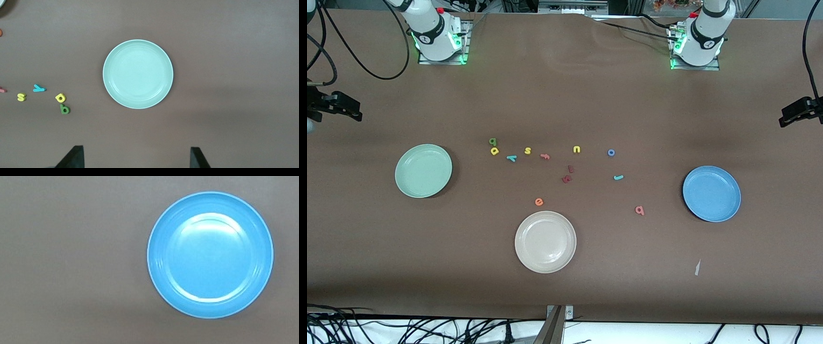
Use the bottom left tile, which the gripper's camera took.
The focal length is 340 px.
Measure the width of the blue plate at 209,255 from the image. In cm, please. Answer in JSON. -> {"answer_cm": 20.0}
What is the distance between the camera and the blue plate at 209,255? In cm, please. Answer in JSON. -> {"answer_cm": 54.6}
